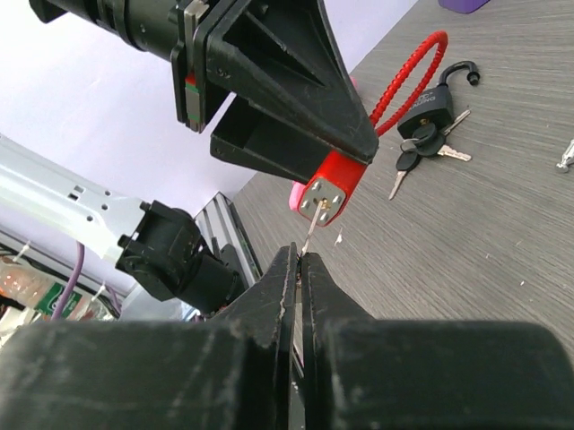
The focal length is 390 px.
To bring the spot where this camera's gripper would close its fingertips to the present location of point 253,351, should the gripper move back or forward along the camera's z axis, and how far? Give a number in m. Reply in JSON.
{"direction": "back", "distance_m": 0.108}

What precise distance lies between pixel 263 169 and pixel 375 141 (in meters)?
0.069

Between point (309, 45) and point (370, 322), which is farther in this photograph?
point (309, 45)

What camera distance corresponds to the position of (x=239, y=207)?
2.180 feet

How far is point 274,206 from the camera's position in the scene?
576 mm

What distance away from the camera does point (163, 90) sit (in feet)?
2.223

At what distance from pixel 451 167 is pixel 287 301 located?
31.5 centimetres

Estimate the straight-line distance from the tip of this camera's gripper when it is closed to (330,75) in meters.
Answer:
0.087

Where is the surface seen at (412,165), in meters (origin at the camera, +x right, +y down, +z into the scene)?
(0.130, -0.052, 0.396)

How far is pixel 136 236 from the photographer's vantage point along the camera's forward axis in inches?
16.16

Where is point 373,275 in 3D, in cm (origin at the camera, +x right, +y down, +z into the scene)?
(7.9, 5.5, 35.0)

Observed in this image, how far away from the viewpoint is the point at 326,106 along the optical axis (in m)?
0.170

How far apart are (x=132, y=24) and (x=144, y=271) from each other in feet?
0.887

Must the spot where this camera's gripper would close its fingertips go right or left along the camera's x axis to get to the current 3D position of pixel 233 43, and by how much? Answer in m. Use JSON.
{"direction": "left", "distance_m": 0.027}

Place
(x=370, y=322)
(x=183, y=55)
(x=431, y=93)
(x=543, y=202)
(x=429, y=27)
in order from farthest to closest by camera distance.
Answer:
(x=429, y=27) > (x=431, y=93) > (x=543, y=202) > (x=183, y=55) > (x=370, y=322)

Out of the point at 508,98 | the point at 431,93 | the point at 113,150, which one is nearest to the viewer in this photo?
the point at 508,98

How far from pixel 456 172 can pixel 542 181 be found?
0.262ft

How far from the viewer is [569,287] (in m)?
0.227

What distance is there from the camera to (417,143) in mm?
388

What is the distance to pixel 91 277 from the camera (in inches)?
30.08

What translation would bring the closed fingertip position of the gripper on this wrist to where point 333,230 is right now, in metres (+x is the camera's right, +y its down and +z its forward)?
(0.048, 0.000, 0.286)

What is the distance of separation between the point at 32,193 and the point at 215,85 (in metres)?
0.290

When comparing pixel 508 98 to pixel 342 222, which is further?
pixel 342 222

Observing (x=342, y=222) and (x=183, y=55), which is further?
(x=342, y=222)

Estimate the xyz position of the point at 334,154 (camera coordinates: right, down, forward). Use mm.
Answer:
(21, -27, 171)

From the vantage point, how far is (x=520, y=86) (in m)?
0.358

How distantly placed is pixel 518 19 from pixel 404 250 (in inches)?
12.19
